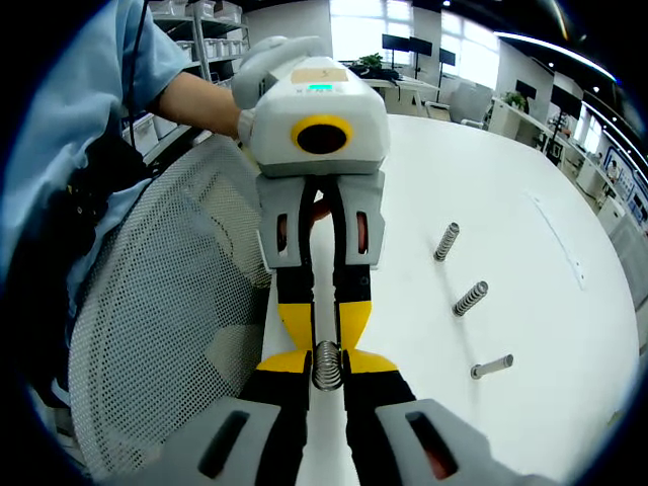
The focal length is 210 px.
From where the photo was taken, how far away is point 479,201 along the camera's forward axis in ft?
1.075

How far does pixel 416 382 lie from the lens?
0.169 metres

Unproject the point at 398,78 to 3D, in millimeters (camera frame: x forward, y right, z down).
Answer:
(1541, 706, -1724)

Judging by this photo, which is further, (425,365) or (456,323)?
(456,323)

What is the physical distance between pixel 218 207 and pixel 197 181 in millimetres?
48

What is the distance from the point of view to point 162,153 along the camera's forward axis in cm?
103.3

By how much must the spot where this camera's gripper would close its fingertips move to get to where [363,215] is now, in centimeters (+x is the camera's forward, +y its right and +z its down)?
(0.9, 1.9, -8.4)

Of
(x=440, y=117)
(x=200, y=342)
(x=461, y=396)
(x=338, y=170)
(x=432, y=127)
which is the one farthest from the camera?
(x=440, y=117)

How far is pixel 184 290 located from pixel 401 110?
2.791m

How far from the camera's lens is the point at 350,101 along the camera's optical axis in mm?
71

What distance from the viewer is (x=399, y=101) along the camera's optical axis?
1987 millimetres

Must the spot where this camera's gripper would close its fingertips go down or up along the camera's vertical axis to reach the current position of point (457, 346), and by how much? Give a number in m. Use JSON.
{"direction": "down", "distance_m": 0.044}

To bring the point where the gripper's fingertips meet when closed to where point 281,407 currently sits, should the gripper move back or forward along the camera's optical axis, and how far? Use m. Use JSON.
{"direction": "back", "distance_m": 0.070}

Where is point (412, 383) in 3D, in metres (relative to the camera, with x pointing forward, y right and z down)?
(0.169, 0.083, 0.131)

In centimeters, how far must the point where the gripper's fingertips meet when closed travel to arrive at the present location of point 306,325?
2.3

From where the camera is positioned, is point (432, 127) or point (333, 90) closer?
point (333, 90)

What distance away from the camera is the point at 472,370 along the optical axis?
164 mm

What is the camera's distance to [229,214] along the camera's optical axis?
10.94 inches

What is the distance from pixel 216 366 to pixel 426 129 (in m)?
0.776

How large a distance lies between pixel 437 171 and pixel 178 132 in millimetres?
1662

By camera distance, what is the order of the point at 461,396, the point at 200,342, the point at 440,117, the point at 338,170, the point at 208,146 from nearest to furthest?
the point at 338,170, the point at 461,396, the point at 200,342, the point at 208,146, the point at 440,117

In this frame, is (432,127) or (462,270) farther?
(432,127)

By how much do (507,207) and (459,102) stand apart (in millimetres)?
2325

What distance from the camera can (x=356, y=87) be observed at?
0.231ft

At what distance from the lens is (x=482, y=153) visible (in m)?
0.466

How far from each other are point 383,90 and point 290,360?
2.845 meters

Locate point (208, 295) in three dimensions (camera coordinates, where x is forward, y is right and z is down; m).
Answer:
(0.222, -0.143, 0.054)
